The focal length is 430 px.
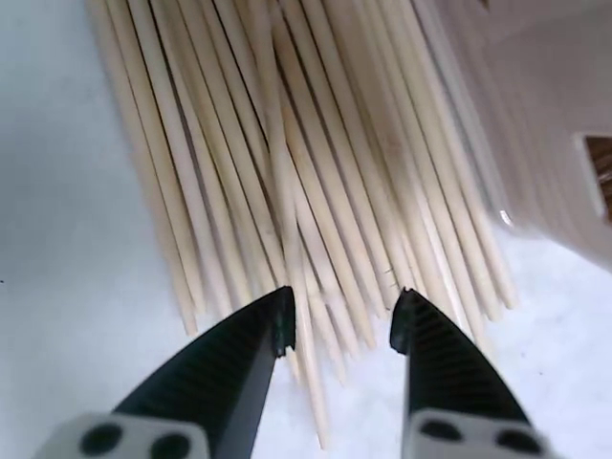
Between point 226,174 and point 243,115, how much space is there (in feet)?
0.066

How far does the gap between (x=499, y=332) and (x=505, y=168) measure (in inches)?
2.60

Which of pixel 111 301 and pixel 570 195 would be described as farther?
pixel 111 301

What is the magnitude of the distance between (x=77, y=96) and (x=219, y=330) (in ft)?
0.295

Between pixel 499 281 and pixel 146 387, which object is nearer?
pixel 146 387

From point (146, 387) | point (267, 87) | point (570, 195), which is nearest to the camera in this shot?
point (146, 387)

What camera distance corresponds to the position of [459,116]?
0.145 metres

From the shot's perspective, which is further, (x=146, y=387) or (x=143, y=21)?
(x=143, y=21)

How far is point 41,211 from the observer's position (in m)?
0.146

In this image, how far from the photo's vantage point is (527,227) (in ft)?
0.505

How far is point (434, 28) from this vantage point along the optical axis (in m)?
0.137

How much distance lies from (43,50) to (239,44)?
0.061 metres

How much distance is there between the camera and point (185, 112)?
0.455 ft

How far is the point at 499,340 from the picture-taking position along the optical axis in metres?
0.169

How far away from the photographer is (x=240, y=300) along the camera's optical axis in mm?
157

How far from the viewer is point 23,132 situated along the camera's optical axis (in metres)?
0.139

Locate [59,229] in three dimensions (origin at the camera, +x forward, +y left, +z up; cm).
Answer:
(14.8, 8.7, 0.0)

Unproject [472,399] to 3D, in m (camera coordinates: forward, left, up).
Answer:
(0.085, -0.031, -0.033)

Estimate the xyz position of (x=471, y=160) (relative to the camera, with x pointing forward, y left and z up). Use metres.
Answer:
(0.149, -0.054, 0.024)

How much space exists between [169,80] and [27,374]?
0.398 ft

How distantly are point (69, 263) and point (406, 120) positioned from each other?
126 mm

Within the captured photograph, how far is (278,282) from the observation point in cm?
15.6

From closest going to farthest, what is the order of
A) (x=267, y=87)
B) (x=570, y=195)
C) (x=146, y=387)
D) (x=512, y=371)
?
1. (x=146, y=387)
2. (x=570, y=195)
3. (x=267, y=87)
4. (x=512, y=371)
